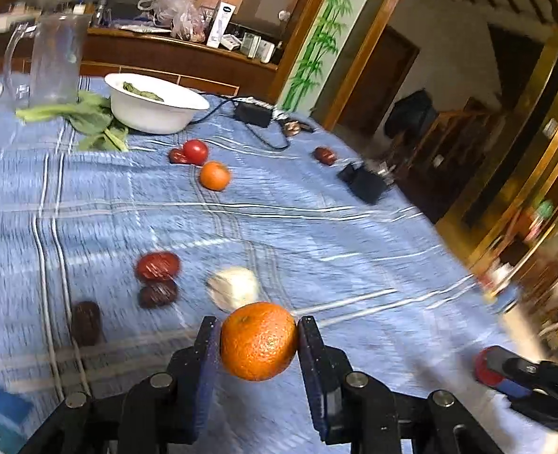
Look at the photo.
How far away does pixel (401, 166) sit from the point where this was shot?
~314.2 cm.
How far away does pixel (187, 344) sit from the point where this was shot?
~16.0 cm.
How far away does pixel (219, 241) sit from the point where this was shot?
~21.5 cm.
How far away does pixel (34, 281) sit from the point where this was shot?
~13.7 cm.
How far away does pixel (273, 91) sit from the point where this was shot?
~95.1 cm.
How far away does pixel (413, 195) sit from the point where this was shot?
~283.6 cm.
